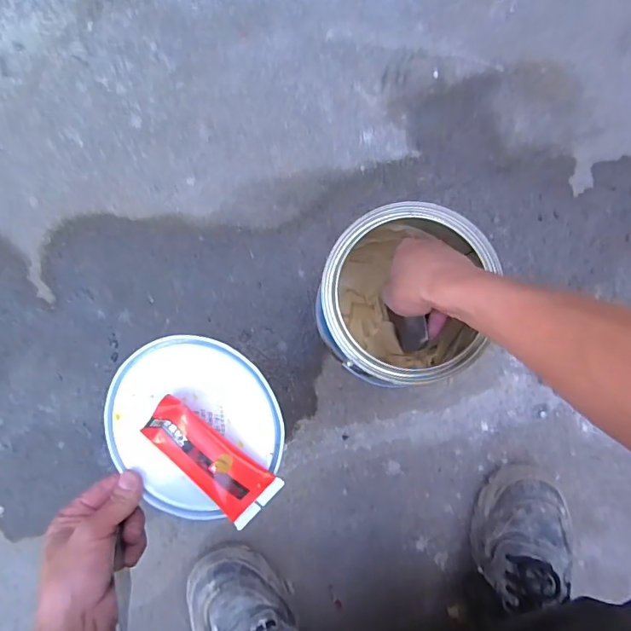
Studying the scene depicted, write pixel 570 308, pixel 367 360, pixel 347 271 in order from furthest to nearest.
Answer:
pixel 347 271
pixel 367 360
pixel 570 308

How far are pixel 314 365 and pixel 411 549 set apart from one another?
24.1 centimetres

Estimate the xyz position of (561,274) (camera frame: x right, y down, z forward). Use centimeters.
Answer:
(29.7, -4.9, 57.7)

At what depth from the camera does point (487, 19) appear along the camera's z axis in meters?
0.593

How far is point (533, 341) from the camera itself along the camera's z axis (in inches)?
12.00

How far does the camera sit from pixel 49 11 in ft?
1.861

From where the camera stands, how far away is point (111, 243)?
55.7cm

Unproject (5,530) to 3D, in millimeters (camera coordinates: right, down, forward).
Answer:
(-346, 241, 534)

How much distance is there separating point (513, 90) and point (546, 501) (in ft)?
1.576

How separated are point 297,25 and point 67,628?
643mm

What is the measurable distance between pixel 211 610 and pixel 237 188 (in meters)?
0.460

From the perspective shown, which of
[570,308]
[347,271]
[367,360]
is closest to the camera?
[570,308]

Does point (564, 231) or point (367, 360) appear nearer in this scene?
point (367, 360)

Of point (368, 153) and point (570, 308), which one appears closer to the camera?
point (570, 308)

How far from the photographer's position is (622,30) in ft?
1.953

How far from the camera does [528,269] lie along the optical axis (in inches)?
22.73

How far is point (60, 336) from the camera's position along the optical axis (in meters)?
0.553

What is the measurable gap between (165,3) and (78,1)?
10.3cm

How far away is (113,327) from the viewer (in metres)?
0.561

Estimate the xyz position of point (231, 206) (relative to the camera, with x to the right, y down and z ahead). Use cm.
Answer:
(-10.0, -12.9, 56.9)

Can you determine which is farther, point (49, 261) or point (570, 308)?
point (49, 261)

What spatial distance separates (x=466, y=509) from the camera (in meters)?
0.555

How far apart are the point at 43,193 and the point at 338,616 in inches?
23.36
